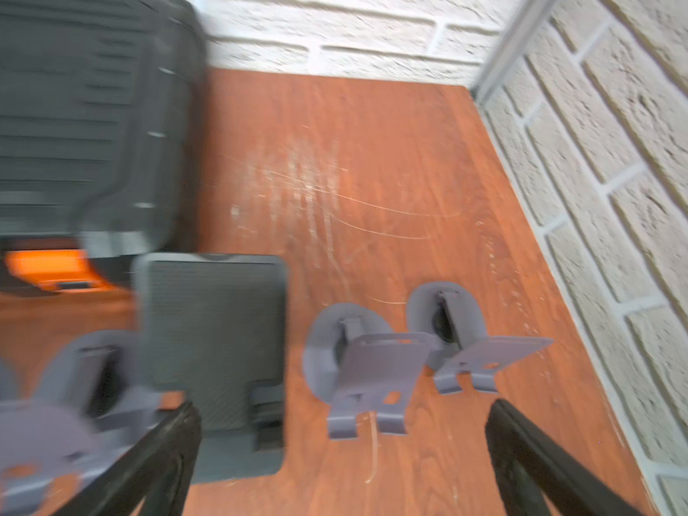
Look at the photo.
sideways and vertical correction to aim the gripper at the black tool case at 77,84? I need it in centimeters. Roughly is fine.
left 20 centimeters, up 10 centimeters
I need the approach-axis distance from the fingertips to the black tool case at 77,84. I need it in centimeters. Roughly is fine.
approx. 18 centimeters
